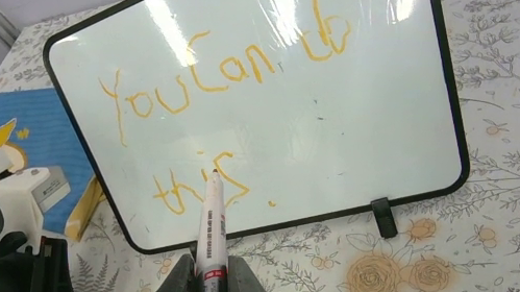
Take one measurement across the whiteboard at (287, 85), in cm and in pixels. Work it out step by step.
Actual size ≈ 29.5 cm
Edges: (77, 127), (448, 53)
Size in the image = √((448 − 77)² + (127 − 53)²) = 378 px
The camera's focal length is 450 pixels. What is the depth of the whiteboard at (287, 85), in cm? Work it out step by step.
Distance from the camera = focal length × actual size / size in the image = 450 × 29.5 / 378 = 35.1 cm
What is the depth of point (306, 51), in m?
0.32
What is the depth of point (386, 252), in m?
0.36
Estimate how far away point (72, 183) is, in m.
0.55
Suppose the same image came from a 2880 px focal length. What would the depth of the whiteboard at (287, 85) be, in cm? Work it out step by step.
Distance from the camera = focal length × actual size / size in the image = 2880 × 29.5 / 378 = 224.8 cm
